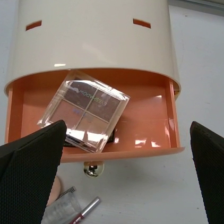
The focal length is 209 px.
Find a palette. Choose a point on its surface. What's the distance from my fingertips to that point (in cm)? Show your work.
Where the fingertips would meet: pixel (127, 126), depth ≈ 14.9 cm
Palette: pixel (87, 111), depth ≈ 20.6 cm
Ahead = object depth - fingertip depth = 20.6 - 14.9 = 5.7 cm
Right of the fingertips ≈ -4.2 cm
Down from the fingertips ≈ -0.8 cm
Straight-line distance = √(ahead² + right² + down²) = √(5.7² + (-4.2)² + (-0.8)²) = 7.1 cm
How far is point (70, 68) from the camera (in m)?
0.193
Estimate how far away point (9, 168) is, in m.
0.083
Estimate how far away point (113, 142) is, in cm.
24.9
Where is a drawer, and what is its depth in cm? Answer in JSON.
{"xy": [152, 131], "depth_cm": 25.7}
